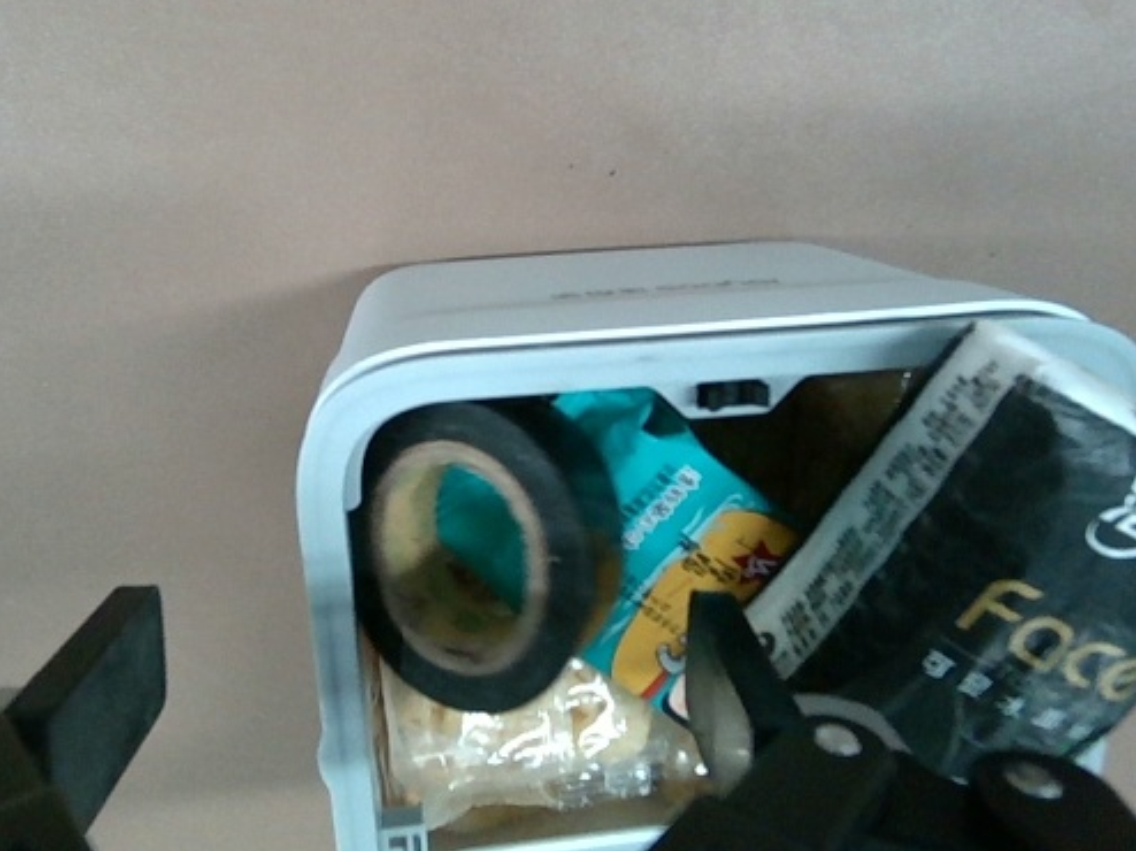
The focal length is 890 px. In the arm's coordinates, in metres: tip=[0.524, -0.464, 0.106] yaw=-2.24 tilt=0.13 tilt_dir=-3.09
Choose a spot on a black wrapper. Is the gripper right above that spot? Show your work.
Black wrapper: at (1038, 589)
Where the gripper would land: (425, 648)
Offset right in the picture ≈ 0.094 m
Offset up in the picture ≈ 0.023 m
Picture right, in the arm's axes = (cos(yaw), sin(yaw)) = (cos(-2.24), sin(-2.24)) = (-0.620, -0.784)
Picture up, in the arm's axes = (-sin(yaw), cos(yaw)) = (0.784, -0.620)
Move = offset right · picture right + offset up · picture up = 0.094 · (-0.620, -0.784) + 0.023 · (0.784, -0.620) = (-0.040, -0.088) m
New position = tip + move = (0.524, -0.464) + (-0.040, -0.088) = (0.484, -0.552) m
Length of the move = √((-0.040)² + (-0.088)²) = 0.097 m
Lined up (within 0.02 m)? 0.097 ≥ 0.02, so no
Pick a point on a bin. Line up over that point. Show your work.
Bin: at (341, 511)
Where the gripper would land: (425, 648)
Offset right in the picture ≈ -0.013 m
Offset up in the picture ≈ 0.032 m
Picture right, in the arm's axes = (cos(yaw), sin(yaw)) = (cos(-2.24), sin(-2.24)) = (-0.620, -0.784)
Picture up, in the arm's axes = (-sin(yaw), cos(yaw)) = (0.784, -0.620)
Move = offset right · picture right + offset up · picture up = -0.013 · (-0.620, -0.784) + 0.032 · (0.784, -0.620) = (0.033, -0.010) m
New position = tip + move = (0.524, -0.464) + (0.033, -0.010) = (0.557, -0.474) m
Length of the move = √(0.033² + (-0.010)²) = 0.034 m
Lined up before moving (within 0.02 m)? 0.034 ≥ 0.02, so no
